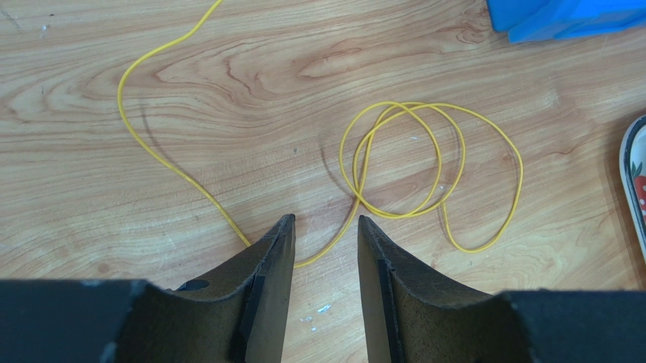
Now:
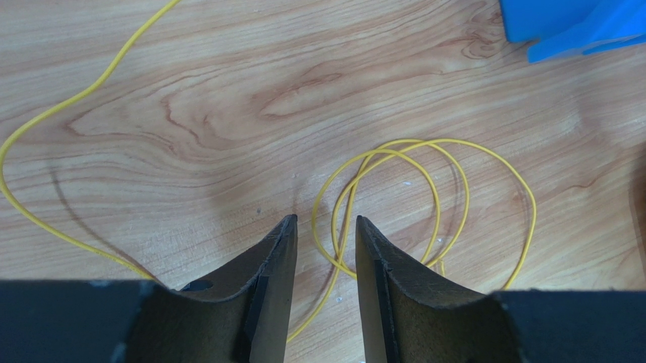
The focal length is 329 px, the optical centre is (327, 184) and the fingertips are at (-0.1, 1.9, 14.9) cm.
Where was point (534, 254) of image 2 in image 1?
[523, 207]
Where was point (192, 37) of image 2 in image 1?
[248, 14]
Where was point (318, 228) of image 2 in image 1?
[342, 168]
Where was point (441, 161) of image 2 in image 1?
[441, 122]
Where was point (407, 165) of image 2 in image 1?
[414, 123]
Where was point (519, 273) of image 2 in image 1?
[511, 222]
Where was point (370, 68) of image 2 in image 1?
[383, 45]
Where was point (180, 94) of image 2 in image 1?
[238, 56]
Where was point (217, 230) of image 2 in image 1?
[262, 163]
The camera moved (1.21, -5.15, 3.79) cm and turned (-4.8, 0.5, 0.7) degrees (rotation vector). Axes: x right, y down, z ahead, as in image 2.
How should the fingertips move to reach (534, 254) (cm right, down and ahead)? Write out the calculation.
Same point in image 1: (523, 207)
Lens distortion: small
With the camera's turn undone = (523, 207) rotated by (4.8, -0.5, -0.7) degrees = (519, 177)
Parallax in y = 177 - 254 = -77 px
Pixels from centre = 177 - 184 = -7 px
Depth = (focal length × move down - pixels from centre × move ahead) / parallax = (329 × (-5.15) - (-7) × 3.79) / (-77) = (-1694.35 - (-26.53)) / (-77) = -1667.82 / (-77) = 21.7 cm
Right of the camera ≈ 13.8 cm
Down from the camera ≈ 4.7 cm
From the fingertips = (right, down, depth) - fingertips = (13.8, 4.7, 21.7) - (-0.1, 1.9, 14.9) = (13.9, 2.8, 6.8) cm
Between the fingers? no
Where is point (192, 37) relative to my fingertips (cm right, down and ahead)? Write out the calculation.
Same point in image 1: (248, 14)
Lens distortion: small
With the camera's turn undone = (248, 14) rotated by (4.8, -0.5, -0.7) degrees = (239, -22)
Parallax in y = -22 - 37 = -59 px
Pixels from centre = -22 - 184 = -206 px
Depth = (focal length × move down - pixels from centre × move ahead) / parallax = (329 × (-5.15) - (-206) × 3.79) / (-59) = (-1694.35 - (-780.74)) / (-59) = -913.61 / (-59) = 15.5 cm
Right of the camera = (x - centre x) × depth / focal length = (192 - 327) × 15.5 / 329 = -6.4 cm
Down from the camera = (y - centre y) × depth / focal length = (37 - 184) × 15.5 / 329 = -6.9 cm
From the fingertips = (right, down, depth) - fingertips = (-6.4, -6.9, 15.5) - (-0.1, 1.9, 14.9) = (-6.3, -8.8, 0.6) cm
Between the fingers? no
